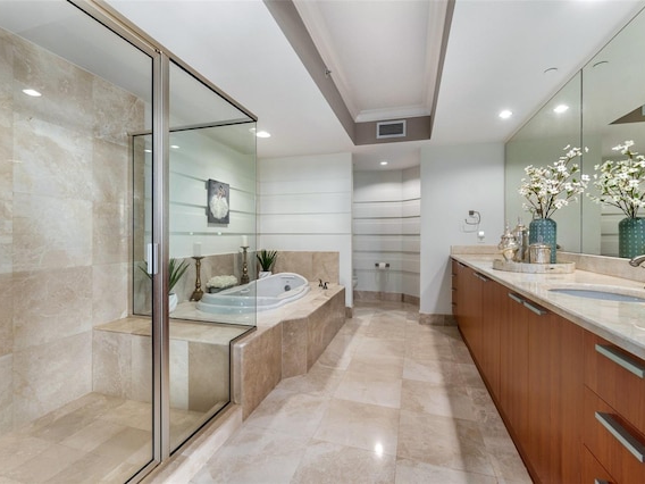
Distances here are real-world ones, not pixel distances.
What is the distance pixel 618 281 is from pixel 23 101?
141 inches

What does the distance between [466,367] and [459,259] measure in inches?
45.9

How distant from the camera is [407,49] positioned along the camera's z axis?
95.5 inches

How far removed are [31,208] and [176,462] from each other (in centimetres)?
167

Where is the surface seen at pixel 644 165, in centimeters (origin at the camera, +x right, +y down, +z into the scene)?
(175, -42, 162)

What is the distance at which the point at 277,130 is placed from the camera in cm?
323

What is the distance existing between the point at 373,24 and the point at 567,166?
1.87 m

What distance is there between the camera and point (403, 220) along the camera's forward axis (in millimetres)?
5184

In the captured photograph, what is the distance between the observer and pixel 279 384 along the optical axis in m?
2.30

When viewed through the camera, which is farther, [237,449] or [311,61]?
[311,61]

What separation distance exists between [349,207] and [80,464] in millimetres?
3425

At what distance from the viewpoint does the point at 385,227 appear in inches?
209

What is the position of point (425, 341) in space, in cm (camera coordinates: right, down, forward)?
(112, 109, 325)

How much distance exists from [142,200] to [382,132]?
8.97 ft

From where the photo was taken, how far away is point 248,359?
190cm

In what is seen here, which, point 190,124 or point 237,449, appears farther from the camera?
point 190,124

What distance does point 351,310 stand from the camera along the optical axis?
4.13 meters

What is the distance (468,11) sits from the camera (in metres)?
1.56

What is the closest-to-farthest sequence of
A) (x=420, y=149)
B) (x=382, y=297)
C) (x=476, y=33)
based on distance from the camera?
1. (x=476, y=33)
2. (x=420, y=149)
3. (x=382, y=297)

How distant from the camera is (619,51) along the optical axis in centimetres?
179

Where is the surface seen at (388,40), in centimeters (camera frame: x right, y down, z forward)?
(52, -156, 231)

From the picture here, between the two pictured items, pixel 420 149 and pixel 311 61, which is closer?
pixel 311 61

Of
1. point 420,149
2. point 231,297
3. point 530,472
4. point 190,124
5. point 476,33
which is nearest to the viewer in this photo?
point 530,472
